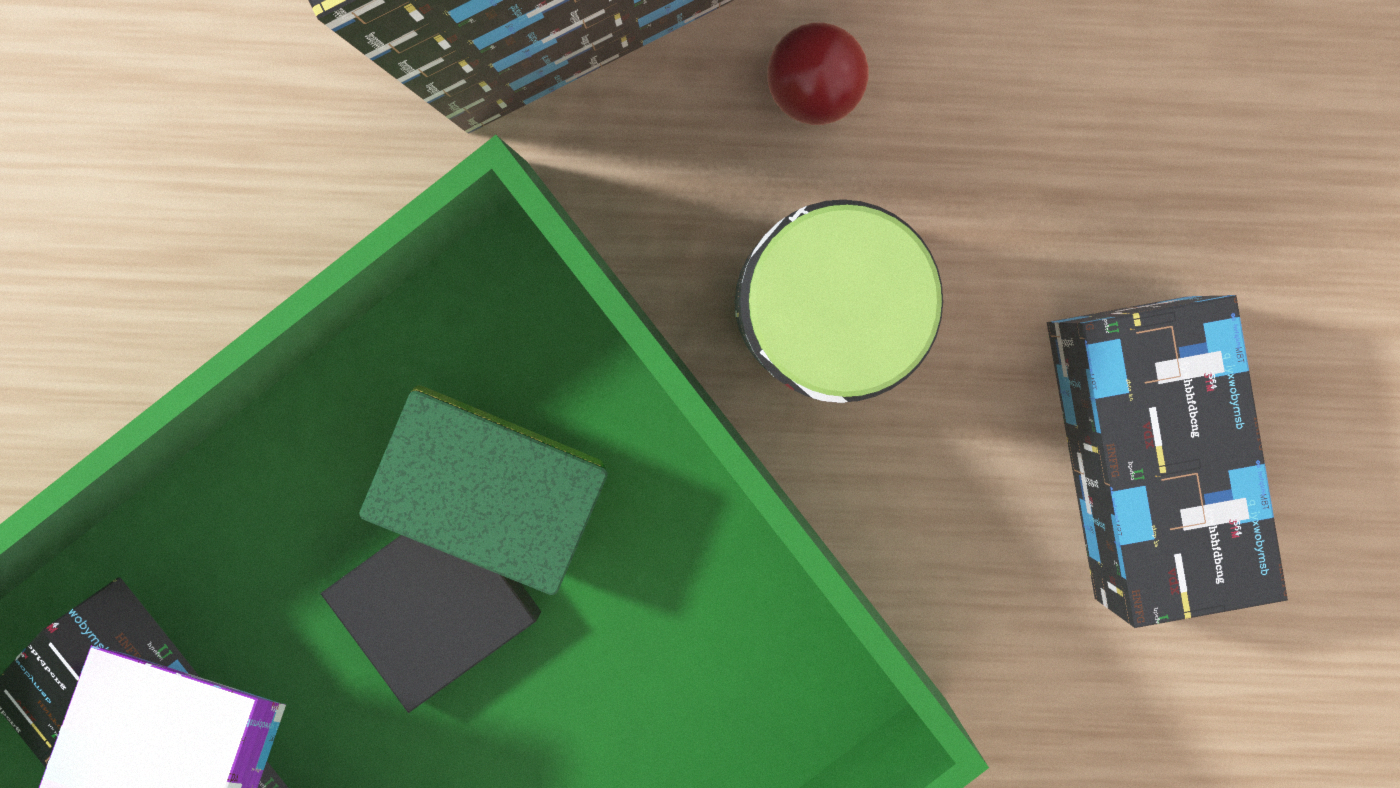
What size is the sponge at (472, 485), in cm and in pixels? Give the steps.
Physical span ≈ 8.6 cm
Endpoints: (386, 450), (583, 531)
Apparent span = sqrt((583 - 386)^2 + (531 - 450)^2) = 213 px
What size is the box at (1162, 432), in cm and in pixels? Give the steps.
Physical span ≈ 12.6 cm
Endpoints: (1140, 305), (1194, 616)
Apparent span = sqrt((1194 - 1140)^2 + (616 - 305)^2) = 316 px
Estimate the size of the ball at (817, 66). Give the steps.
Physical span ≈ 4.1 cm
Endpoints: (817, 23), (817, 124)
Apparent span = 124 - 23 = 101 px
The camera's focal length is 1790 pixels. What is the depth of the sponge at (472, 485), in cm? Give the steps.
Depth = focal length * physical span / apparent span = 1790 * 8.6 / 213 = 72.3 cm
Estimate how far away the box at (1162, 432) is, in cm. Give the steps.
Depth = focal length * physical span / apparent span = 1790 * 12.6 / 316 = 71.4 cm
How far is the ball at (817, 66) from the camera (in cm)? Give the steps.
Depth = focal length * physical span / apparent span = 1790 * 4.1 / 101 = 72.7 cm
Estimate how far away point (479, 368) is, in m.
0.784
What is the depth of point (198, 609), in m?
0.789
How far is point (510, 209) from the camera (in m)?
0.780
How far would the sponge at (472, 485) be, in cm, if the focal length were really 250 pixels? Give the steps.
Depth = focal length * physical span / apparent span = 250 * 8.6 / 213 = 10.1 cm
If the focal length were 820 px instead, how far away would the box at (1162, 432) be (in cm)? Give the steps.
Depth = focal length * physical span / apparent span = 820 * 12.6 / 316 = 32.7 cm
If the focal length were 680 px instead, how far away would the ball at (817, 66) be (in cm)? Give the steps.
Depth = focal length * physical span / apparent span = 680 * 4.1 / 101 = 27.6 cm
